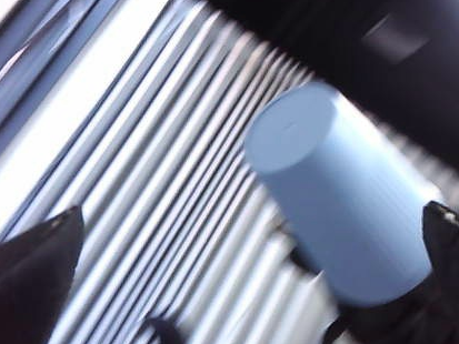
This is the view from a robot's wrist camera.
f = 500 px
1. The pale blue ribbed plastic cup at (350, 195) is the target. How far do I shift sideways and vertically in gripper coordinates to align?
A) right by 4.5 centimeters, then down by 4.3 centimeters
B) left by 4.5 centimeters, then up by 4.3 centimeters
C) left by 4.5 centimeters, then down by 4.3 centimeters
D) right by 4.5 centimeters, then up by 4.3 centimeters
A
